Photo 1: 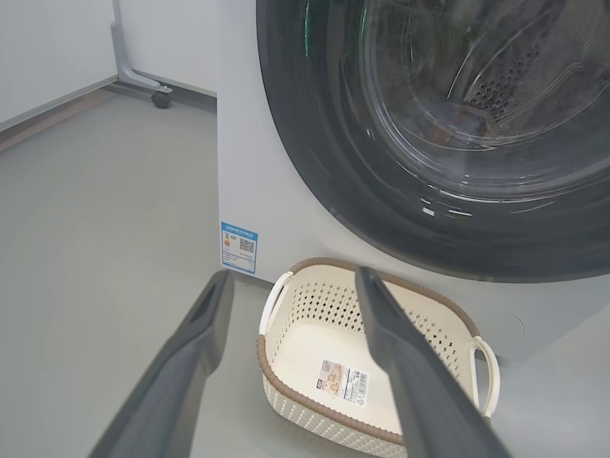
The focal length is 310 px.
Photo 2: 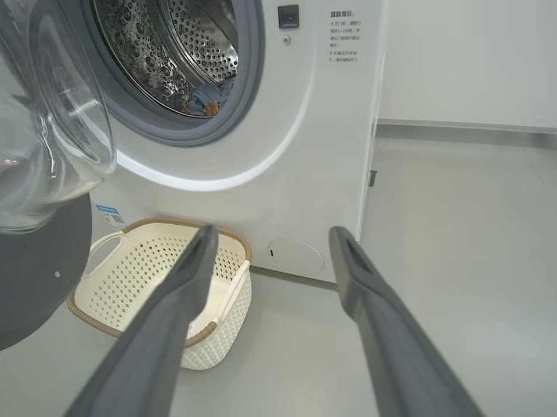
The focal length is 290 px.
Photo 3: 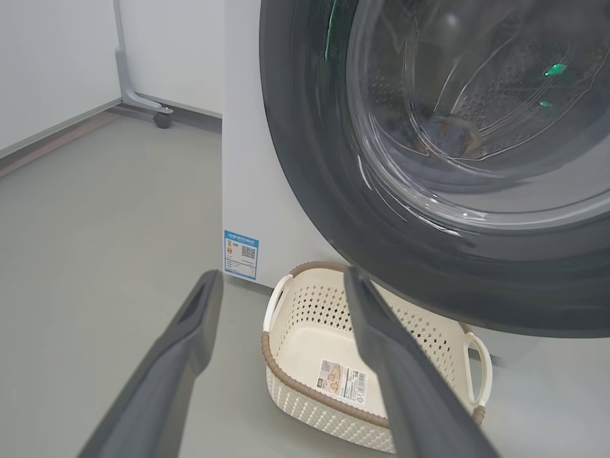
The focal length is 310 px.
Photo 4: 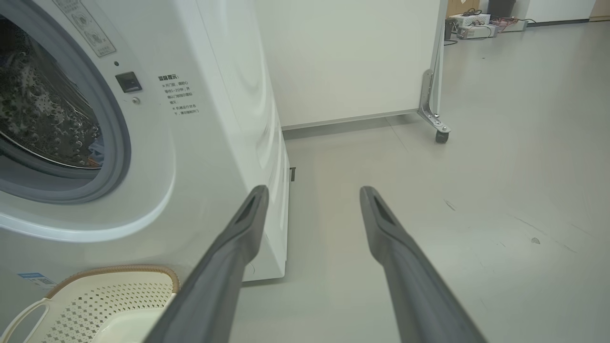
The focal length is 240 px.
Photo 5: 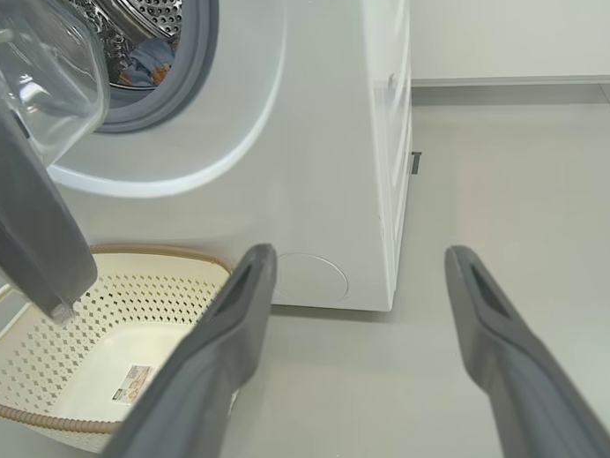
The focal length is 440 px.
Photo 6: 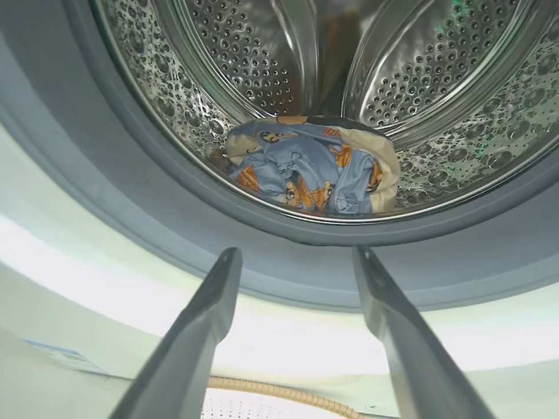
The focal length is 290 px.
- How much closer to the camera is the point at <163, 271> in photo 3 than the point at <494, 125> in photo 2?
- 10.0 in
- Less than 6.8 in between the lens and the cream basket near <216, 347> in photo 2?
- no
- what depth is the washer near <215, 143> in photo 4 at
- 11.3 in
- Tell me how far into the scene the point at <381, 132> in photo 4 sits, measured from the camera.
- 37.8 in
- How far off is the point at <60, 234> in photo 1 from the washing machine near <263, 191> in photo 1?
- 18.5 in
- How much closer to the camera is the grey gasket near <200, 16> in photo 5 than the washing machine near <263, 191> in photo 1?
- 2.4 in
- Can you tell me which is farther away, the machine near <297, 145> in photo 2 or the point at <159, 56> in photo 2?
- the point at <159, 56> in photo 2
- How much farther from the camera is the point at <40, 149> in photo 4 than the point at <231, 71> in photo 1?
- 3.6 in
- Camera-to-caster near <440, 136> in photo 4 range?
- 33.3 in
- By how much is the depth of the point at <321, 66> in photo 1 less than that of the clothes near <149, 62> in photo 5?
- 9.0 in
